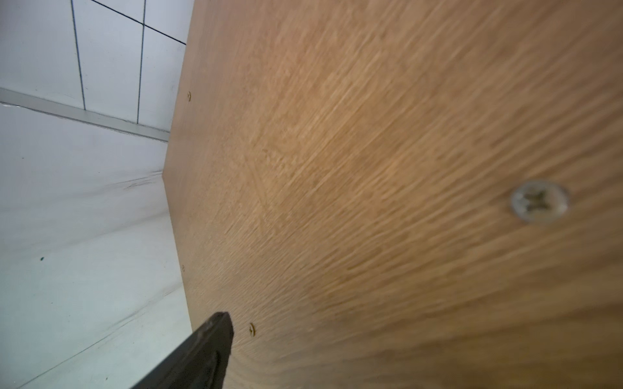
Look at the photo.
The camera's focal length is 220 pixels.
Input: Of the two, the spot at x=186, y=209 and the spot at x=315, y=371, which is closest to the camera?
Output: spot at x=315, y=371
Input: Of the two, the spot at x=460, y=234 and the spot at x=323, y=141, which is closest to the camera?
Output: spot at x=460, y=234
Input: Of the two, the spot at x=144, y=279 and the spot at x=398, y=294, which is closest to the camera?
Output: spot at x=398, y=294
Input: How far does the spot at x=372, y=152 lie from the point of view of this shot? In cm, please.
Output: 7.3
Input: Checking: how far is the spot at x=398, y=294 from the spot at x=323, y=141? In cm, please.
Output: 5.9
